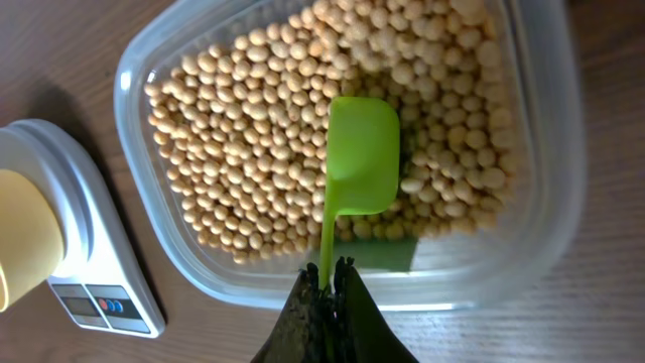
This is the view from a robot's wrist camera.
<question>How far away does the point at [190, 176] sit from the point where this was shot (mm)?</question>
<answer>149</answer>
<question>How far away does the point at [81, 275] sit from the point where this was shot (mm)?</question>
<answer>310</answer>
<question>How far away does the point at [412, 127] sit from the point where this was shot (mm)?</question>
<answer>117</answer>
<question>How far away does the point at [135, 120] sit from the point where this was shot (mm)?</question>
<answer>141</answer>
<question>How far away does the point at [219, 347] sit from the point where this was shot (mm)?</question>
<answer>281</answer>
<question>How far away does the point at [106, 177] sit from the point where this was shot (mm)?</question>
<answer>286</answer>
